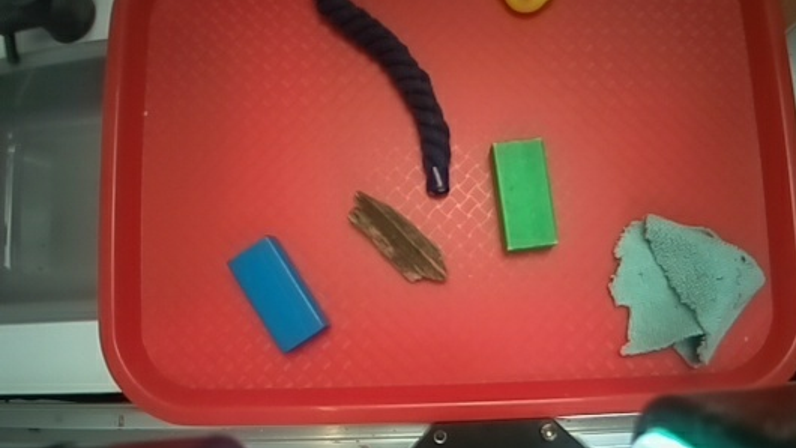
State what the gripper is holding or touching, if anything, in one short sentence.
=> The gripper does not appear to be holding anything.
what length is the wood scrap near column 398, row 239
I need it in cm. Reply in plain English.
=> 7 cm, roughly.
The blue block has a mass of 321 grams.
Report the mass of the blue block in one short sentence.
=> The blue block has a mass of 321 grams.
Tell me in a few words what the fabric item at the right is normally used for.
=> Wiping or cleaning surfaces
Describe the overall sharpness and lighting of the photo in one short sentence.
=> The photo is slightly soft, with fairly even lighting and darker corners.
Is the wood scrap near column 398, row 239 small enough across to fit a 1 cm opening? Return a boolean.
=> False
